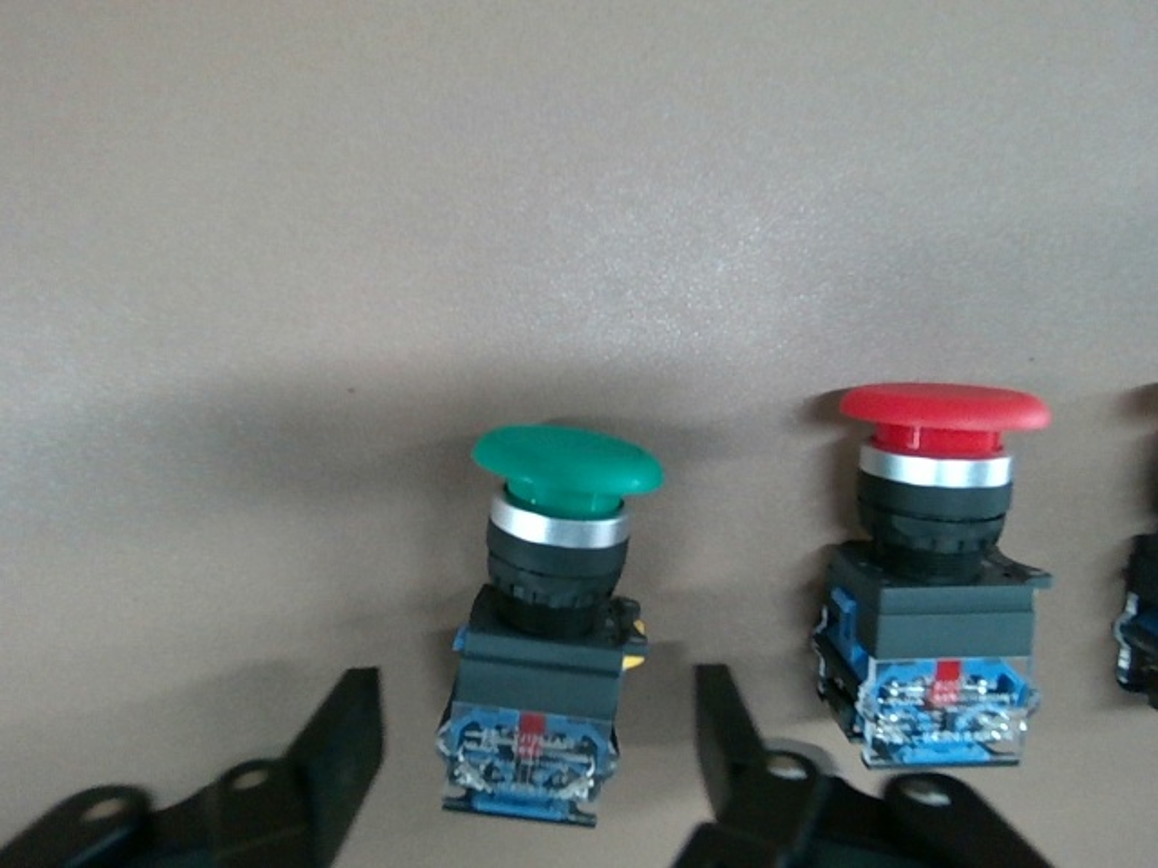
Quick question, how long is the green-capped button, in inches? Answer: 1.4 inches
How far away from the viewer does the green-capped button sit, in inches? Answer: 5.2 inches
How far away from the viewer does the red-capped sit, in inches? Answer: 5.1 inches
